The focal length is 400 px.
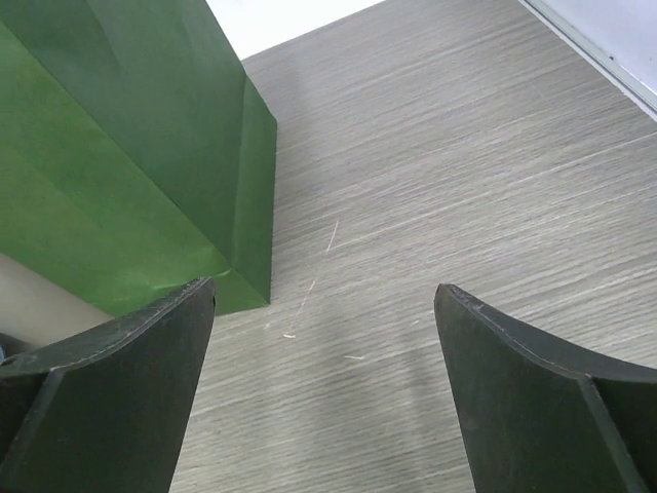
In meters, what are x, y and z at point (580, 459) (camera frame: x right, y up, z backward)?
(0.042, -0.036, -0.067)

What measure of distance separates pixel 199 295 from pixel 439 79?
0.324 m

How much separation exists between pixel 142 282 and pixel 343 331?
0.425 ft

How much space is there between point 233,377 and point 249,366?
0.013 metres

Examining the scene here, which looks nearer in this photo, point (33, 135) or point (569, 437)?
point (569, 437)

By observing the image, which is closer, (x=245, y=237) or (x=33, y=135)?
(x=33, y=135)

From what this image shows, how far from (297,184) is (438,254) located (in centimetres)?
14.1

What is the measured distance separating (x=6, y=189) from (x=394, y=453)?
0.229 m

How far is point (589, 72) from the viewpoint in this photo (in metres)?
0.319

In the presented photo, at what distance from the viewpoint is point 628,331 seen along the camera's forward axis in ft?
0.684

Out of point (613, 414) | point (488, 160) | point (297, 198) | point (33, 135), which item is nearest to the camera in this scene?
point (613, 414)

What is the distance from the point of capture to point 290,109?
1.360ft

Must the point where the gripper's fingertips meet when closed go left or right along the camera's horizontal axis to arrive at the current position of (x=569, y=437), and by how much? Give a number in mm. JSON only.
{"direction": "right", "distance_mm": 43}

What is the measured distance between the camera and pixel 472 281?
25.0 centimetres

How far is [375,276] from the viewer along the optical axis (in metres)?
0.273

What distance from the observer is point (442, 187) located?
29.8 centimetres

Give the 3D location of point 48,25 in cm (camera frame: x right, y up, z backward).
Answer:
(-10.0, 7.9, -14.2)

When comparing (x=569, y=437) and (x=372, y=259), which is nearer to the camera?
(x=569, y=437)

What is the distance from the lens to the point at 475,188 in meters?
0.289

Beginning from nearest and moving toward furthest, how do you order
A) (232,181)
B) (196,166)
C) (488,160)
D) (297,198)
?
(196,166) → (232,181) → (488,160) → (297,198)

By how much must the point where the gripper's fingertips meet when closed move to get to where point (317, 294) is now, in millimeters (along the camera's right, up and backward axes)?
(-6, -15, -129)

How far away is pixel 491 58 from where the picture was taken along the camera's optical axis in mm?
365

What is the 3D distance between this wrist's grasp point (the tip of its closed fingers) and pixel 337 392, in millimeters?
111

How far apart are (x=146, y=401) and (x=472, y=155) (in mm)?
281

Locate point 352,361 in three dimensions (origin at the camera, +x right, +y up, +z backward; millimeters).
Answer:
(14, -70, -244)

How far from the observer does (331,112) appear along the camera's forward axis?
15.39 inches

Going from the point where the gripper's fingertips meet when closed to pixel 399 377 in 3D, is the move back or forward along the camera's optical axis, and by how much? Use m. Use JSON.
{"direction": "forward", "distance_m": 0.081}
